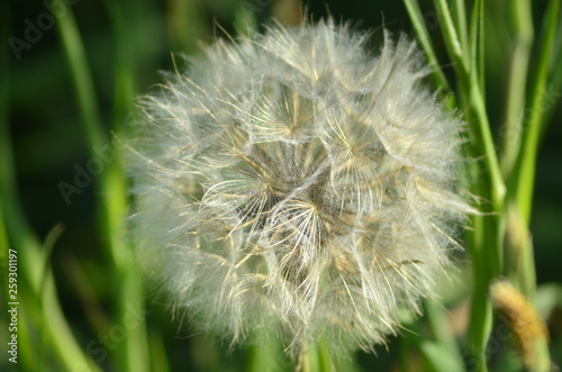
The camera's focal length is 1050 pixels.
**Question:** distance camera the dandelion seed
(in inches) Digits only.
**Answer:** 8.8

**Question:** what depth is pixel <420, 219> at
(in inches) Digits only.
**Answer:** 8.7

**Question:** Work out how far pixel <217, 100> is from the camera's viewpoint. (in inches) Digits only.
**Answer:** 9.1

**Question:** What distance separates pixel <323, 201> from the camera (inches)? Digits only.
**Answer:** 8.8

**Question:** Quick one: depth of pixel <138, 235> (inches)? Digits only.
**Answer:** 9.3

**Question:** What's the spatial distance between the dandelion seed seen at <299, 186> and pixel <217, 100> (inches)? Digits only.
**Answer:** 1.1

